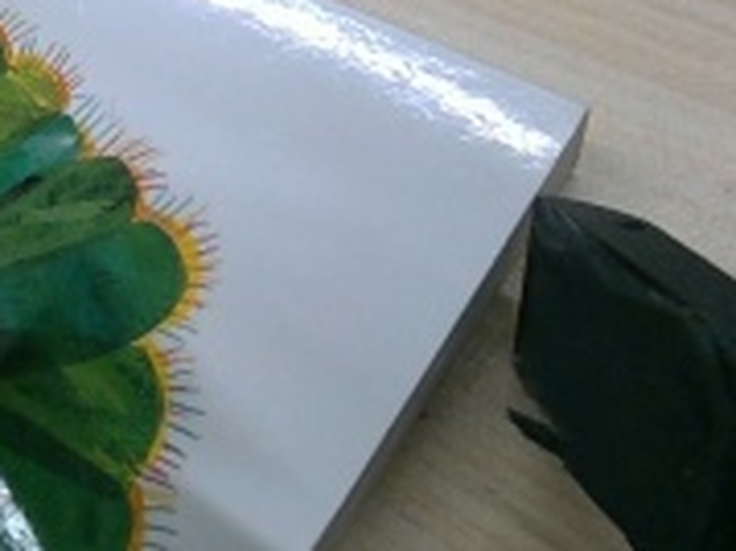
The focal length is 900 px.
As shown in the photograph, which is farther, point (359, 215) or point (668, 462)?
point (359, 215)

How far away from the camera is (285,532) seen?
0.327ft

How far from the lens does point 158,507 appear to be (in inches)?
3.94

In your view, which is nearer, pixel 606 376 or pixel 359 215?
pixel 606 376

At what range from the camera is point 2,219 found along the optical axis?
110 mm

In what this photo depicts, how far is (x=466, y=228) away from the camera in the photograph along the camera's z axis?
97 mm

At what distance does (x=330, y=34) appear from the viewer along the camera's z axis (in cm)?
11.8

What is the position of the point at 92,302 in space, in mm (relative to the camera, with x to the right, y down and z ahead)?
(-33, 3, 104)

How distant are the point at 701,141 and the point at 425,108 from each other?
40mm

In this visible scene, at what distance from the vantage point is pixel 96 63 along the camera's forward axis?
0.390 ft

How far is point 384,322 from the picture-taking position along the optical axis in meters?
0.106

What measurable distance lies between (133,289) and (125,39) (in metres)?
0.038

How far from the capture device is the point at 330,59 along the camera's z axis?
4.60 inches

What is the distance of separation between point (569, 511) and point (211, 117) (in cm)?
6.3

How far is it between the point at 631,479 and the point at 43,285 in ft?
0.213

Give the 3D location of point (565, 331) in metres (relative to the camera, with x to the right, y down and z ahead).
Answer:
(0.017, 0.005, 0.088)

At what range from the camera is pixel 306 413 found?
103 mm

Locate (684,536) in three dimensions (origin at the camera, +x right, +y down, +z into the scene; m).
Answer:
(0.023, 0.019, 0.074)

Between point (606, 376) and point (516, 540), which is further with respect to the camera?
point (516, 540)

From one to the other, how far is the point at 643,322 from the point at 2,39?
0.094m
